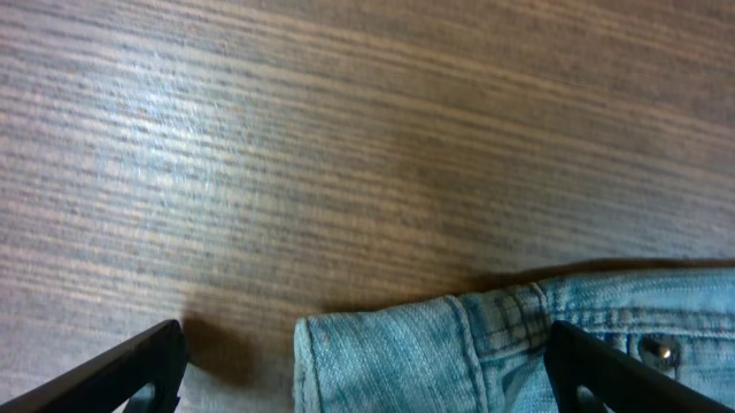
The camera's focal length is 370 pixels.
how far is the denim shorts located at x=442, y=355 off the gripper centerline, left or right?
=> 2.0 centimeters right
